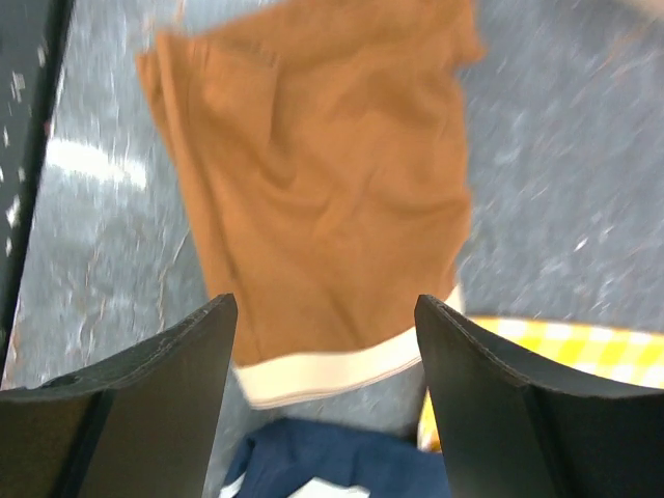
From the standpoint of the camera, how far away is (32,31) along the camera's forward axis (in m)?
0.172

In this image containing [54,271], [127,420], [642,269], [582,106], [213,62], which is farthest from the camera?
[642,269]

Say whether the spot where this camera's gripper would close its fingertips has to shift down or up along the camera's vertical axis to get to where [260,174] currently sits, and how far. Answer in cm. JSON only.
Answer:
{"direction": "up", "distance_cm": 5.9}

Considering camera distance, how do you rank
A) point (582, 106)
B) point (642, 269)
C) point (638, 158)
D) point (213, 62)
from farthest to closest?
point (642, 269) → point (638, 158) → point (582, 106) → point (213, 62)

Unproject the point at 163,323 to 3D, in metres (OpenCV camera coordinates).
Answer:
(-0.095, 0.042, 0.230)

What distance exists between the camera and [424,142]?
0.742 ft

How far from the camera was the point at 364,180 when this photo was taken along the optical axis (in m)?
0.223

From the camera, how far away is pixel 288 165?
0.696 ft

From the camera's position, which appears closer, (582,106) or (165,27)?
(165,27)

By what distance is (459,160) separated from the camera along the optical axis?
0.233 metres

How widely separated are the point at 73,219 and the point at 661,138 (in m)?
0.397

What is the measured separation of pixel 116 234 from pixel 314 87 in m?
0.127

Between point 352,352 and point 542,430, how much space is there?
0.169m

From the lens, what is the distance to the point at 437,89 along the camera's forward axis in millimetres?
213

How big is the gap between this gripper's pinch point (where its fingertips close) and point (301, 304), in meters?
0.070

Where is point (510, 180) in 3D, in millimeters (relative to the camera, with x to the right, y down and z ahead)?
(122, -47, 272)

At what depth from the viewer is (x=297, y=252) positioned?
0.710 ft

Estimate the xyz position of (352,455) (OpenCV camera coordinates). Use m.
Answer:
(0.016, 0.148, 0.290)

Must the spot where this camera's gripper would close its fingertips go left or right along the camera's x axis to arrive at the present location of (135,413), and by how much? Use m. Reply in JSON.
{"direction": "left", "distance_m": 0.033}

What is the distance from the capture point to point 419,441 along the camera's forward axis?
296 mm

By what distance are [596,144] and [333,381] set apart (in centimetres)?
24.6

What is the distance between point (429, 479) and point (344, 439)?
0.227 feet

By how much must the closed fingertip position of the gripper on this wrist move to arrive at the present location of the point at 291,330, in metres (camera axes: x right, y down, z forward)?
(-0.019, 0.023, 0.074)

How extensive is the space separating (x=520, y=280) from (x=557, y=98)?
0.424 feet

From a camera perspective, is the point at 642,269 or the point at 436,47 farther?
the point at 642,269

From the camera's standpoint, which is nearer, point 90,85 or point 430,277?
point 90,85

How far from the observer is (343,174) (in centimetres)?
21.9
